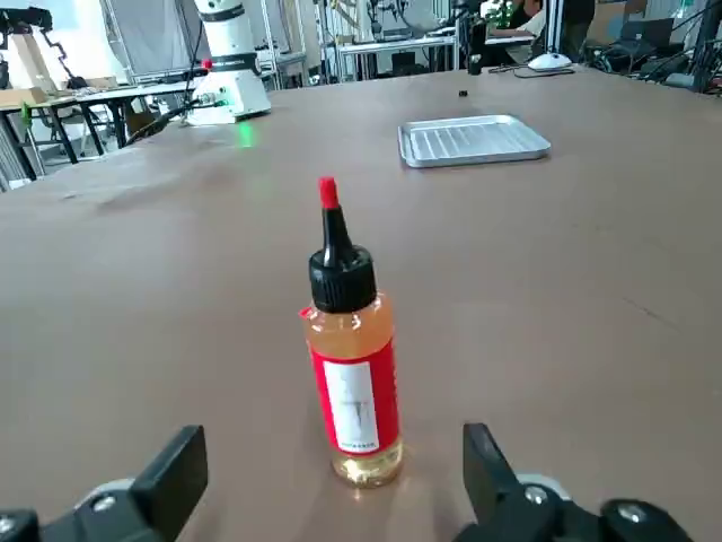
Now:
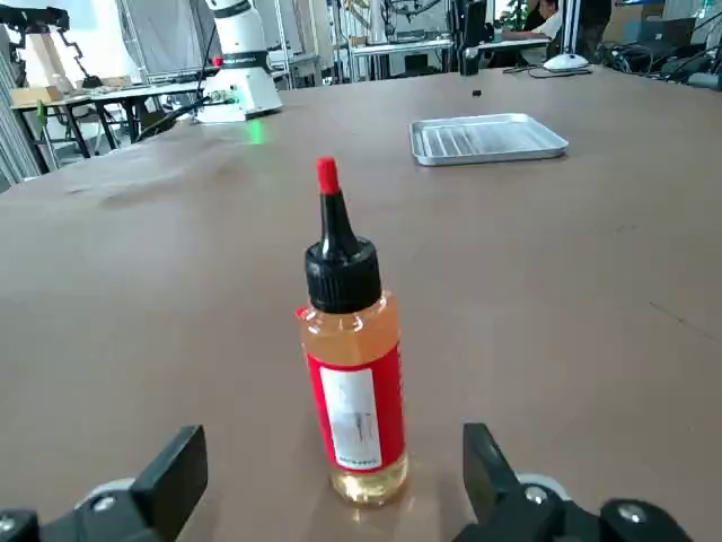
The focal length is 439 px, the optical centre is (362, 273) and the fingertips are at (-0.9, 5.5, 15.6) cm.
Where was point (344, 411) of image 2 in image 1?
[345, 401]
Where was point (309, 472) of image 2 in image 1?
[311, 458]
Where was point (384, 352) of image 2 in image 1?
[380, 347]
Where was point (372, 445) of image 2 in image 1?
[370, 430]
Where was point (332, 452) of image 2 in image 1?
[334, 438]
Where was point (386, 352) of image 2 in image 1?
[382, 347]
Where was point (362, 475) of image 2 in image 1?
[362, 458]
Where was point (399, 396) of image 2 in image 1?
[394, 386]
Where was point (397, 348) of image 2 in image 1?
[391, 342]
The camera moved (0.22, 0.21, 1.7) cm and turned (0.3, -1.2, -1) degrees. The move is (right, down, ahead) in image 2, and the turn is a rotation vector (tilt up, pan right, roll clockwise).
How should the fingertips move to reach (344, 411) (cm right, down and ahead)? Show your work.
Same point in image 1: (345, 401)
Lens distortion: small
Corrected for the turn = (345, 401) rotated by (-0.3, 1.2, 1) degrees = (352, 403)
Disparity in x = 352 − 344 = 8 px, too small to triangulate
Depth ≈ 14.3 cm
Right of the camera = (x − centre x) × depth ÷ focal length = (344 − 362) × 14.3 ÷ 439 = -0.6 cm
Down from the camera = (y − centre y) × depth ÷ focal length = (411 − 273) × 14.3 ÷ 439 = 4.5 cm
Offset = (right, down, depth) − fingertips = (-0.6, 4.5, 14.3) − (-0.9, 5.5, 15.6) = (0.3, -1.0, -1.3) cm
Would the fingertips close on that exact spot? maybe
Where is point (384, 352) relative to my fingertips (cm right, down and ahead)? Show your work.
Same point in image 1: (380, 347)
Lens distortion: small
Corrected for the turn = (380, 347) rotated by (-0.3, 1.2, 1) degrees = (388, 350)
Disparity in x = 388 − 384 = 4 px, too small to triangulate
Depth ≈ 13.7 cm
Right of the camera = (x − centre x) × depth ÷ focal length = (384 − 362) × 13.7 ÷ 439 = 0.7 cm
Down from the camera = (y − centre y) × depth ÷ focal length = (352 − 273) × 13.7 ÷ 439 = 2.5 cm
Offset = (right, down, depth) − fingertips = (0.7, 2.5, 13.7) − (-0.9, 5.5, 15.6) = (1.6, -3.0, -1.9) cm
Would the fingertips close on that exact spot? no
